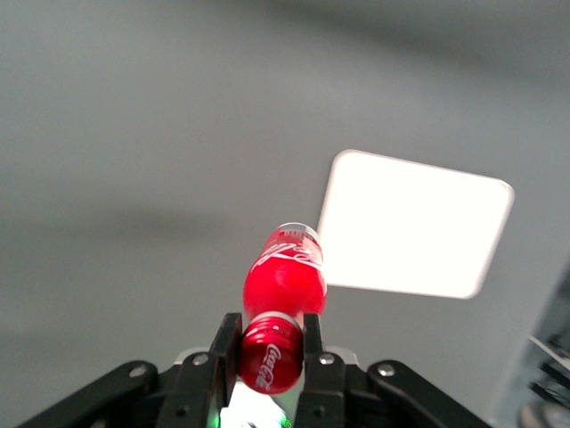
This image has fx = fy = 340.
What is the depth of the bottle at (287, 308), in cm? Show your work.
Actual size ≈ 4.3 cm
Edge pixels: (244, 305), (322, 311)
Apparent size = √((322 − 244)² + (311 − 305)²) = 78 px
Distance from the camera = focal length × actual size ÷ apparent size = 340 × 4.3 ÷ 78 = 18.7 cm
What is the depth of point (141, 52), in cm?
49.3
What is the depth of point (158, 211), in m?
0.560
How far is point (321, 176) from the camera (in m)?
0.580
